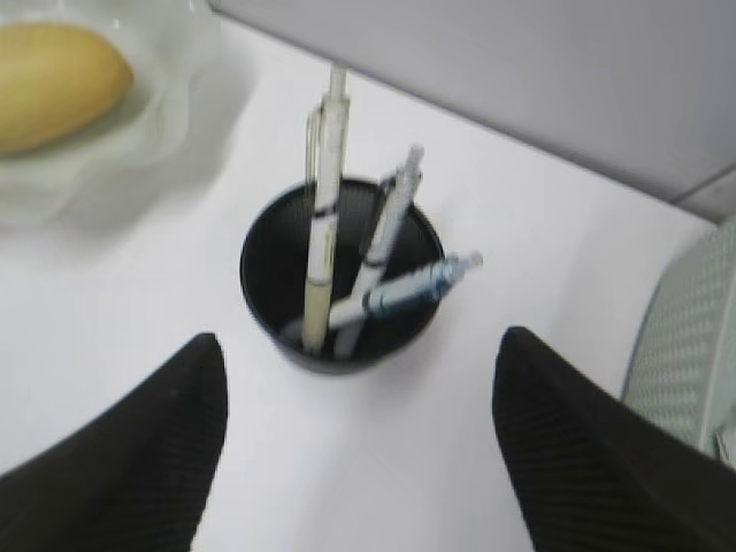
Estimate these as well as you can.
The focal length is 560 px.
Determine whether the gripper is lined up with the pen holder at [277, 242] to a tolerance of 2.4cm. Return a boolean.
false

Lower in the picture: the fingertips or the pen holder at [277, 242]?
the fingertips

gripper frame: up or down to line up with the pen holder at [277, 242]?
down

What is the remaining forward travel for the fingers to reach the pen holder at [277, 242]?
12.9cm

